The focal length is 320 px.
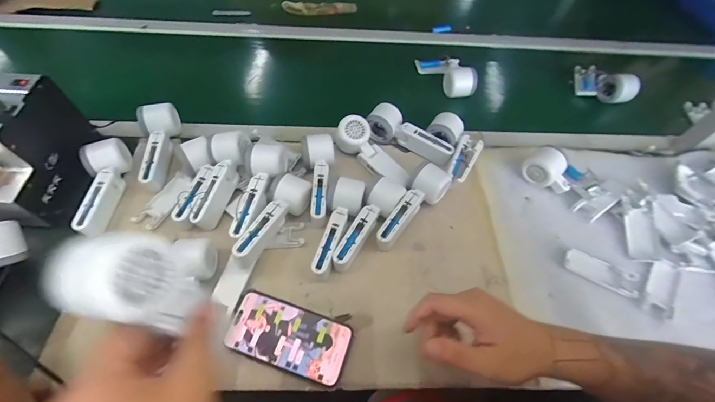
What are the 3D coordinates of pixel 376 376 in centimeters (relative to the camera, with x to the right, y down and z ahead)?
(2.4, 22.2, 40.8)

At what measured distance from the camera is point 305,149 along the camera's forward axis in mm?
545

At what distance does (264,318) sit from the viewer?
430 millimetres

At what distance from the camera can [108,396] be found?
0.627ft

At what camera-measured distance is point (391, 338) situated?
0.426 m

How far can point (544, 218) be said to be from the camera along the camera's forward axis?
1.772 ft

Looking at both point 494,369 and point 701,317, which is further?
point 701,317

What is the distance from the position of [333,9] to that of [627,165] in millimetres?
785

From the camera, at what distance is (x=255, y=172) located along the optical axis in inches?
20.03

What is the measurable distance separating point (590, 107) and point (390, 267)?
689mm

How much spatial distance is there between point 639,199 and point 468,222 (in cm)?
27.8

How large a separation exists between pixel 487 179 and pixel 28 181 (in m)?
0.708

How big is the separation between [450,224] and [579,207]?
229mm

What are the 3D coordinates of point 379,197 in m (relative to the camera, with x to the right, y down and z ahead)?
(0.035, -0.006, 0.510)

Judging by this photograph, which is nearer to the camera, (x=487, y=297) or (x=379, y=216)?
(x=487, y=297)

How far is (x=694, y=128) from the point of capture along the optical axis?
0.728 m

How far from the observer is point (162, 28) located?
2.670 feet

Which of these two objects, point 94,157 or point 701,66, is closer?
point 94,157

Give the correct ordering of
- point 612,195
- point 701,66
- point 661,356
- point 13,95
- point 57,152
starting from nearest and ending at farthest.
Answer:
point 661,356 < point 13,95 < point 57,152 < point 612,195 < point 701,66

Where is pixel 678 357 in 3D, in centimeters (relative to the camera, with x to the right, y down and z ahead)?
(29.9, 14.6, 30.0)

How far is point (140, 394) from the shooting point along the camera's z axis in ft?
0.660

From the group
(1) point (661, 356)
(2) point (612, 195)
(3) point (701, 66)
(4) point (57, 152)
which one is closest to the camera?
(1) point (661, 356)

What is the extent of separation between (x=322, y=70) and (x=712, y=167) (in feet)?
2.960
